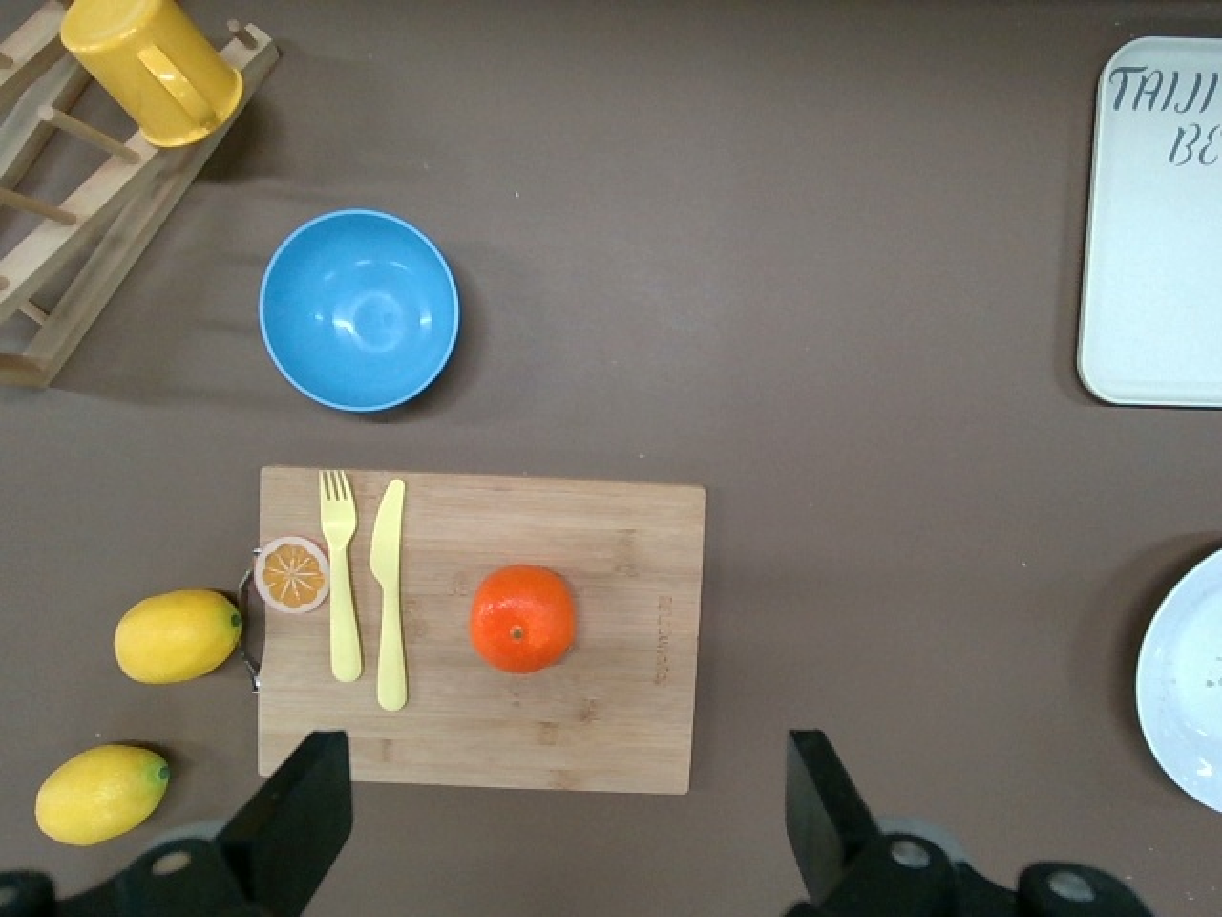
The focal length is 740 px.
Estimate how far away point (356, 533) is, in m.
0.548
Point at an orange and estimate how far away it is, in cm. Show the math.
Location: (522, 618)
Endpoints: (524, 566), (524, 673)
Span in the image = 673 - 566 = 107 px
Physical span: about 7.2 cm
Depth = focal length * physical span / span in the image = 740 * 7.2 / 107 = 49.8 cm
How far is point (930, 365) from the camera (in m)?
0.559
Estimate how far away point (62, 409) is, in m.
0.550
